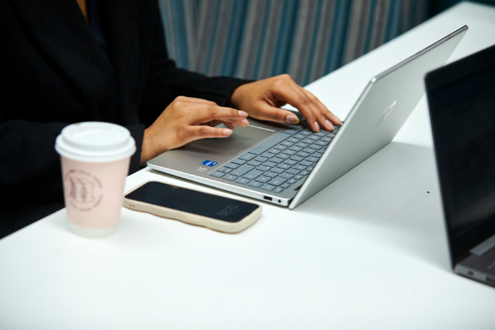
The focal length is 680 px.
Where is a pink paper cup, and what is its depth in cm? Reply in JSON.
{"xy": [95, 175], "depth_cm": 61.7}
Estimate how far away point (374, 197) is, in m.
0.777
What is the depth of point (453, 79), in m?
0.633
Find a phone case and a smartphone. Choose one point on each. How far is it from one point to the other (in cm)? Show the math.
Phone case: pixel (192, 217), depth ~ 69.2 cm
Smartphone: pixel (193, 207), depth ~ 70.5 cm
Offset across the image ~ 0.9 cm
Depth offset = 70.5 - 69.2 = 1.3 cm
Distance = sqrt(offset across the image**2 + depth offset**2) = sqrt(0.9**2 + 1.3**2) = 1.6 cm
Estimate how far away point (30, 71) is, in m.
0.916
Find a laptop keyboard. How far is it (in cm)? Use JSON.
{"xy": [278, 159], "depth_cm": 82.6}
